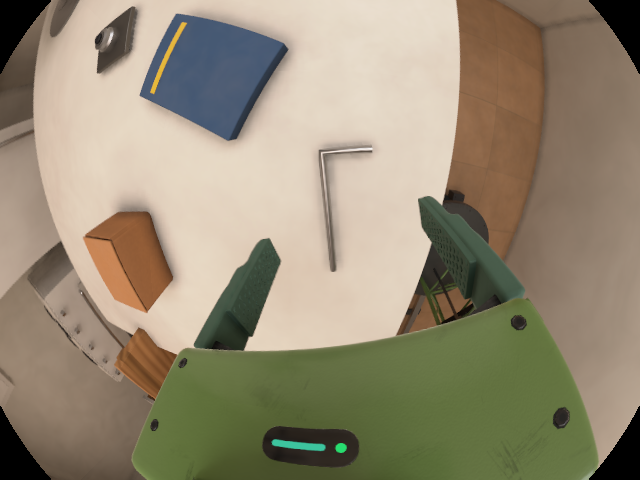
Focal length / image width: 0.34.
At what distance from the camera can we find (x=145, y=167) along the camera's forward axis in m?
0.26

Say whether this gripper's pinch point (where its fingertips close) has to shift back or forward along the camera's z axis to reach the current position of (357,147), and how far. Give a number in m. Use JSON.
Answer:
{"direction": "forward", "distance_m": 0.082}

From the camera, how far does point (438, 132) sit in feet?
0.70

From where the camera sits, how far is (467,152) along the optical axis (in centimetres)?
83.7

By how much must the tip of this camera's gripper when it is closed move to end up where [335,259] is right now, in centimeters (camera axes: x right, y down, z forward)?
(0.5, 3.3, 16.4)

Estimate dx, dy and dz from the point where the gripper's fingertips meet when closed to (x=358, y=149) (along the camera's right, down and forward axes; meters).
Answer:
(0.027, -0.097, 0.082)

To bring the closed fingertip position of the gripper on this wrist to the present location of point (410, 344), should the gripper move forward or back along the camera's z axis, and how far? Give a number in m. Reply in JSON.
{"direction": "back", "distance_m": 0.105}

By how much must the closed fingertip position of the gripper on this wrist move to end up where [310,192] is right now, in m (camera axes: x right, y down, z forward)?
(-0.029, -0.055, 0.124)

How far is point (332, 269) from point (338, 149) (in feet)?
0.55

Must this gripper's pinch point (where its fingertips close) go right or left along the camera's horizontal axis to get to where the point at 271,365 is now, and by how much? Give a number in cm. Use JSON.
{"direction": "left", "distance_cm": 2.9}

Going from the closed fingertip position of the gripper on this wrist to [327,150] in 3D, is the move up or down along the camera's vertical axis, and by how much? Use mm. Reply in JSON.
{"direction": "up", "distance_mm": 96}

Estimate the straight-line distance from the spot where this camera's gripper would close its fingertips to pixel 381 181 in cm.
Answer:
14.0

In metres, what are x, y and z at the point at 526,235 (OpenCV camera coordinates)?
(1.260, -0.027, 0.898)

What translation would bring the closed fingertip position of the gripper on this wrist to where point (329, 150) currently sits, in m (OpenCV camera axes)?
(-0.006, -0.096, 0.086)

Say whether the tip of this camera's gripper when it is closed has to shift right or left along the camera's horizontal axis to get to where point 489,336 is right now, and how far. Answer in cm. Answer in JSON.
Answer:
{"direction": "right", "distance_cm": 1.9}

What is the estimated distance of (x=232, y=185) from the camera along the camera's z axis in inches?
10.71

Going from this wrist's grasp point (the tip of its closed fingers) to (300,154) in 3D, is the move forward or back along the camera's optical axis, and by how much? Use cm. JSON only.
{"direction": "forward", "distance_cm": 10.0}

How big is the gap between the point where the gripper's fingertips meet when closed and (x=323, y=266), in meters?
0.19
